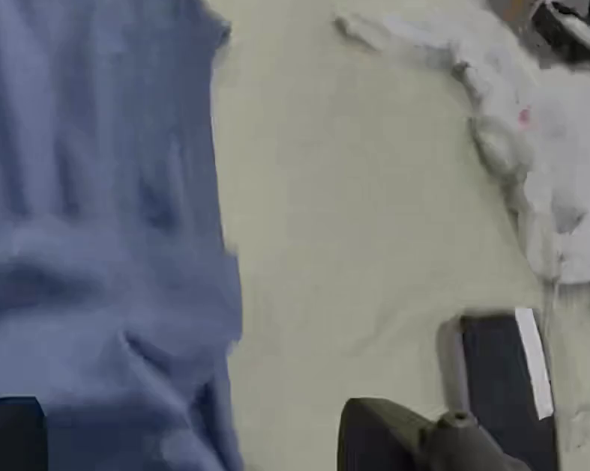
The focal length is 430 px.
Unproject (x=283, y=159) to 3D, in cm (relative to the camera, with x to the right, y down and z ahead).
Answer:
(-0.6, -4.4, 24.5)

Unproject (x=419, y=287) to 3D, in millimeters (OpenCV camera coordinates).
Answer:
(71, 29, 237)

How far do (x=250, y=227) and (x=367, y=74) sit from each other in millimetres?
188

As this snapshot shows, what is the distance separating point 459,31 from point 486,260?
0.246 meters

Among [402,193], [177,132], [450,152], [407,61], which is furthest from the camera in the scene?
[407,61]

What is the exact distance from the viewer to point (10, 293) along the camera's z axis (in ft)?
0.487

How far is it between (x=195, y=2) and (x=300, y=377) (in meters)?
0.258

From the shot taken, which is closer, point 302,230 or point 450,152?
point 302,230

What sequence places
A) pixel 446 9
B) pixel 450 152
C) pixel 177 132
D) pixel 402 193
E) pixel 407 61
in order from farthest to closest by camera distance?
pixel 446 9 > pixel 407 61 > pixel 450 152 > pixel 402 193 > pixel 177 132

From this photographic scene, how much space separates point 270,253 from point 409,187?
0.384 feet

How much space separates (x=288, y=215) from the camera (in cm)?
22.6

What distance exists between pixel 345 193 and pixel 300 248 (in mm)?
52

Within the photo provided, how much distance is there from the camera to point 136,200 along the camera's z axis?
7.61 inches

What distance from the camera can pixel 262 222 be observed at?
0.217 metres

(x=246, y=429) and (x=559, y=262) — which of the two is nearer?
(x=246, y=429)

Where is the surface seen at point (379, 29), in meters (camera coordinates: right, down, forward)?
(0.084, -0.183, 0.357)

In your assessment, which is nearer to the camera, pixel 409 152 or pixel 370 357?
pixel 370 357

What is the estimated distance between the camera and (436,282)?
0.244m

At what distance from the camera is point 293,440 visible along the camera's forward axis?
0.557ft

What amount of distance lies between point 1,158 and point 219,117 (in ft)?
0.413

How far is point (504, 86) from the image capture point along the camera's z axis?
0.363 metres

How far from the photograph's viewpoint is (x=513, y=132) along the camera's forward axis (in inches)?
12.46

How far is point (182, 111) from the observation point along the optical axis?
0.227 meters
